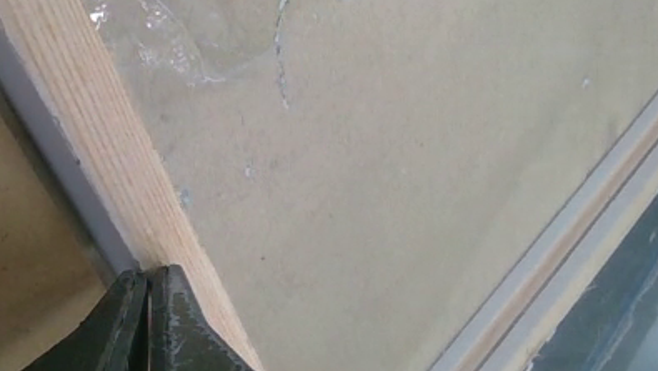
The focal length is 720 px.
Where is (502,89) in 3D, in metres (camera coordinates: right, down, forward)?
(0.060, -0.035, 0.270)

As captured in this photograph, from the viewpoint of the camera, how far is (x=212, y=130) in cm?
17.0

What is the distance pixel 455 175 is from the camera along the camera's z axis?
10.36 inches

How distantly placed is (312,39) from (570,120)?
16.7 cm

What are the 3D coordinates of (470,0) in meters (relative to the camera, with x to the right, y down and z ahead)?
(0.043, -0.059, 0.237)

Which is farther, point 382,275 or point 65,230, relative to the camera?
point 382,275

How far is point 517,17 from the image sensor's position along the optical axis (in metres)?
0.263

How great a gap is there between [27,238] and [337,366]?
0.134 m

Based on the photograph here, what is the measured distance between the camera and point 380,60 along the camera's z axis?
0.212 meters

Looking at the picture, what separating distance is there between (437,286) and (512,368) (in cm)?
6.3

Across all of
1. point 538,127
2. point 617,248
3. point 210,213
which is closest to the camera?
point 210,213

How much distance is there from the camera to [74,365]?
87mm

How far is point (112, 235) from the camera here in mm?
141

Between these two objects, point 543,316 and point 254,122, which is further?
point 543,316

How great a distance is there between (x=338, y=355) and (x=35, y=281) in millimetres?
125

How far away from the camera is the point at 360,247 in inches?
9.14

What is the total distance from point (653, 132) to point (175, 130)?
28.7 cm

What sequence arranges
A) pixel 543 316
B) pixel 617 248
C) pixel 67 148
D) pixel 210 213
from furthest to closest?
pixel 617 248 > pixel 543 316 > pixel 210 213 > pixel 67 148

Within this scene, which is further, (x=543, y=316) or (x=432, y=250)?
(x=543, y=316)

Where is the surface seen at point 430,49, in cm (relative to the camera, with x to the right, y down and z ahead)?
(3.0, -4.2, 22.9)

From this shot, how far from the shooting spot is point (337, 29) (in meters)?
0.193

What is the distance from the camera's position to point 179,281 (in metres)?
0.129

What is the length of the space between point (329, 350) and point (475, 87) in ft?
0.333
